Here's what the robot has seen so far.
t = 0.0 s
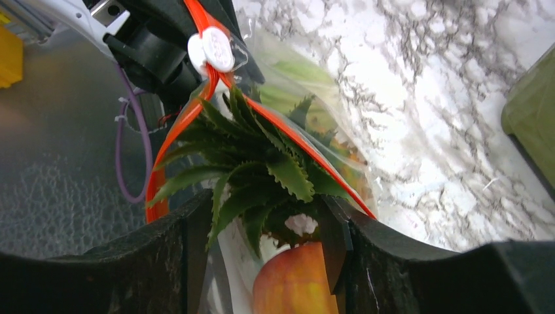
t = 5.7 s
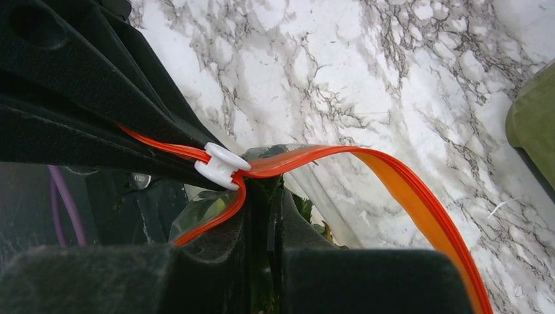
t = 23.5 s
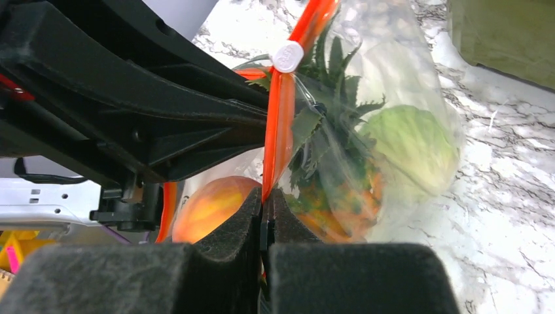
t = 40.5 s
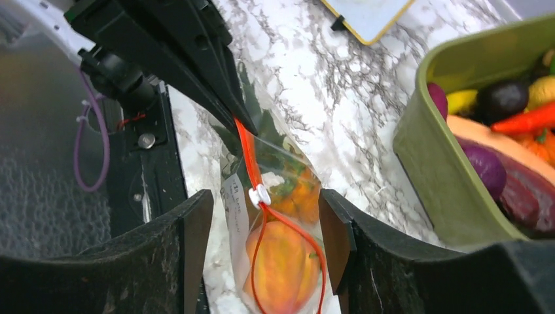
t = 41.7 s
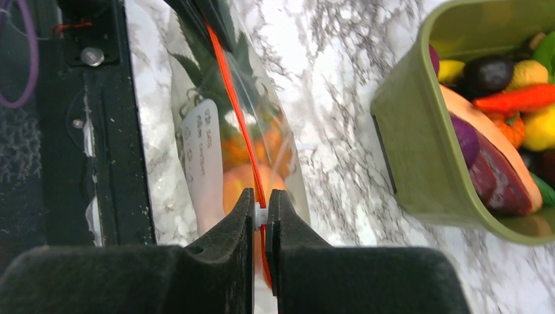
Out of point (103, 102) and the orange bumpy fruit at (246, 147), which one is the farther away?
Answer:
point (103, 102)
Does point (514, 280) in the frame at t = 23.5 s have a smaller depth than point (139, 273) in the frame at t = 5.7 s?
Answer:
no
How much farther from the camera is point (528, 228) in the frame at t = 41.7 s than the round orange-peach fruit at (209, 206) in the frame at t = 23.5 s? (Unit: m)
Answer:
0.139 m
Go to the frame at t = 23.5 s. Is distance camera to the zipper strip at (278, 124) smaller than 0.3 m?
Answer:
yes
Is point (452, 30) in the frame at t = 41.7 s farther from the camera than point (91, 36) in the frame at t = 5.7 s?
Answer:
yes
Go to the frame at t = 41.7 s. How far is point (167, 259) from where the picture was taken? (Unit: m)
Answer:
0.033 m
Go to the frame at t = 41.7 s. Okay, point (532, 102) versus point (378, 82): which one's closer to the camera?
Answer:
point (532, 102)
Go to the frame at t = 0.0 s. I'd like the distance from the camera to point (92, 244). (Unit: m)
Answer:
0.404 m
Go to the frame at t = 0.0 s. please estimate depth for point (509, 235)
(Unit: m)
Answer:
0.326 m
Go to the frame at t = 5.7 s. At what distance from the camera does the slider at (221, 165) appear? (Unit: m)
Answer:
0.100 m
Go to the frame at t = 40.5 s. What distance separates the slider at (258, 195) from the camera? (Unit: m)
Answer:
0.193 m
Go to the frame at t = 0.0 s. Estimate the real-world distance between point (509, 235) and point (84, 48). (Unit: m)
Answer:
0.737 m
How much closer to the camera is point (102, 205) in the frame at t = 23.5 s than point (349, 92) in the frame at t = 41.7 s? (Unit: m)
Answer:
0.114 m
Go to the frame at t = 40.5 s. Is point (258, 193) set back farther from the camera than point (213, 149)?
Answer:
no
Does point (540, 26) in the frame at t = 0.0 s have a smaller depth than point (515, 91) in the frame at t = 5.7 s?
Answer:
no
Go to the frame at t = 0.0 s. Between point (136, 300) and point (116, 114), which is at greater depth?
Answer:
point (116, 114)
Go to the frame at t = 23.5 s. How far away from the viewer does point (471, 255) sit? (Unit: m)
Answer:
0.290 m
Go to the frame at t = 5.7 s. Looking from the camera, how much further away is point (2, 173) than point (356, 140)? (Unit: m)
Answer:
0.066 m
